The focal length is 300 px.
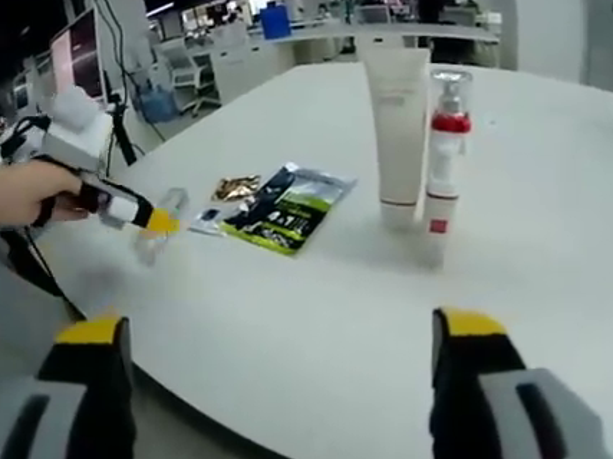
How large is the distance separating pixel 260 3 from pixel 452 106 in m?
5.808

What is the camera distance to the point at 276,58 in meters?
2.400

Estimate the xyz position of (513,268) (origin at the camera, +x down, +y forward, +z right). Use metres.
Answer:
(0.048, 0.248, 0.206)

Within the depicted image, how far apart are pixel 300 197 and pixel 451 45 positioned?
287.3 cm

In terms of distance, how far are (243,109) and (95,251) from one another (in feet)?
1.771

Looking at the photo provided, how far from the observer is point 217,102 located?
3179 millimetres

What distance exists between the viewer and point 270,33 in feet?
8.088

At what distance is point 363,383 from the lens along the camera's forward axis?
20.2cm

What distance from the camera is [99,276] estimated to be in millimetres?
319

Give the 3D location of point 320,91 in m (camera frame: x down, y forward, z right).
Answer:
(-0.380, 0.768, 0.045)

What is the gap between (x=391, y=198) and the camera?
0.991 ft

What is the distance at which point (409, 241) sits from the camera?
1.001 feet

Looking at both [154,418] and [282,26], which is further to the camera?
[282,26]

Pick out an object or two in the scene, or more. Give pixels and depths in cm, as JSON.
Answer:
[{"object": "tall white tube", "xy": [401, 135], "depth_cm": 25.5}]

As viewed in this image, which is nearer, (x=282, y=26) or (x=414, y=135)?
(x=414, y=135)

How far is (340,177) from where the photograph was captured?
415 millimetres

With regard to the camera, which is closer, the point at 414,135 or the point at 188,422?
the point at 188,422

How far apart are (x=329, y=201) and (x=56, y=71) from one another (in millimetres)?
843
